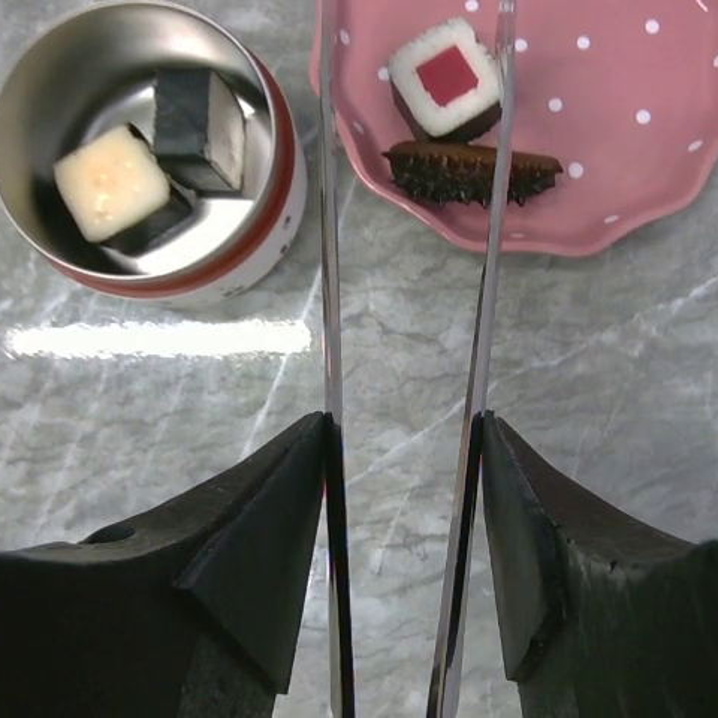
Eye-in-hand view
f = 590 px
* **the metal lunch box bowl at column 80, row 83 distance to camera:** 9.6 in
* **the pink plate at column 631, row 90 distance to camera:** 10.7 in
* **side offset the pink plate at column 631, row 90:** right: 4.0 in
